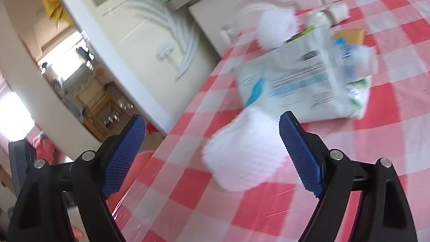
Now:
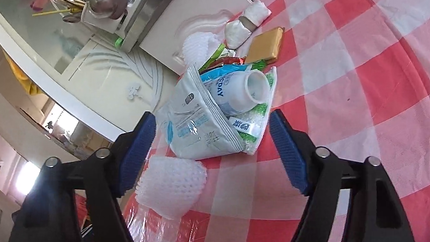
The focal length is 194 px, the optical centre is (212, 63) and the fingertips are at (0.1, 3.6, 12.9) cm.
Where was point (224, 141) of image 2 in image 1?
[335, 103]
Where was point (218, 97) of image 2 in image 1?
[344, 60]
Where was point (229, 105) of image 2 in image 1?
[353, 68]
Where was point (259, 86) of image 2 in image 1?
[373, 62]
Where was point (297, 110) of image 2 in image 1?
[386, 92]
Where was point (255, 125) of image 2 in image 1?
[361, 95]
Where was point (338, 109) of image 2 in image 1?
[418, 95]
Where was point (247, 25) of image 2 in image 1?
[329, 19]
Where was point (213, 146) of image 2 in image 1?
[318, 108]
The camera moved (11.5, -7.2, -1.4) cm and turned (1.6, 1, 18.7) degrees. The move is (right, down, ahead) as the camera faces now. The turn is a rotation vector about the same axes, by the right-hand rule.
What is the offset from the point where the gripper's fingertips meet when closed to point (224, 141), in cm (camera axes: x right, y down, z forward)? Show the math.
Same point in image 1: (335, 103)
Lens distortion: too large to triangulate
Depth by eye ≈ 17.7 cm
Right of the camera ≈ 1.2 cm
Down from the camera ≈ 7.6 cm
From the fingertips = (right, down, depth) − fingertips = (1.2, 7.6, 17.7) − (0.1, 3.6, 12.9) = (1.1, 4.0, 4.8) cm
Would the fingertips close on that exact spot? no
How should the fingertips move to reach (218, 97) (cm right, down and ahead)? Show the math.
Same point in image 1: (344, 60)
Lens distortion: too large to triangulate
Depth by eye ≈ 17.6 cm
Right of the camera = (x − centre x) × depth / focal length = (218 − 212) × 17.6 / 194 = 0.5 cm
Down from the camera = (y − centre y) × depth / focal length = (97 − 63) × 17.6 / 194 = 3.1 cm
From the fingertips = (right, down, depth) − fingertips = (0.5, 3.1, 17.6) − (0.1, 3.6, 12.9) = (0.4, -0.5, 4.7) cm
Would the fingertips close on that exact spot? no
